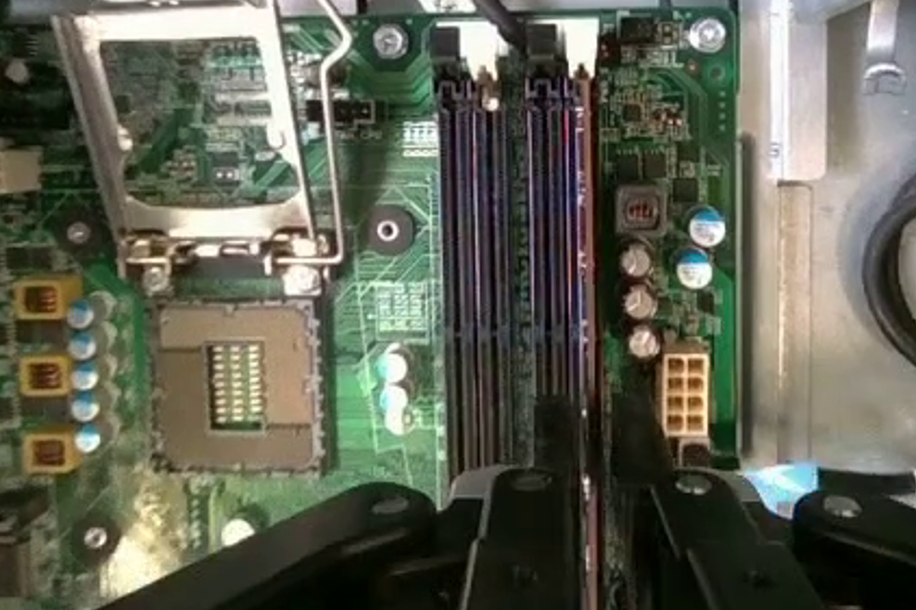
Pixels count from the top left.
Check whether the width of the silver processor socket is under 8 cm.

Yep

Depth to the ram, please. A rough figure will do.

Approx. 19 cm

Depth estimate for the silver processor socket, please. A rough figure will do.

Approx. 20 cm

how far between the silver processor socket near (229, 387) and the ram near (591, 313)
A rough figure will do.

Approx. 9 cm

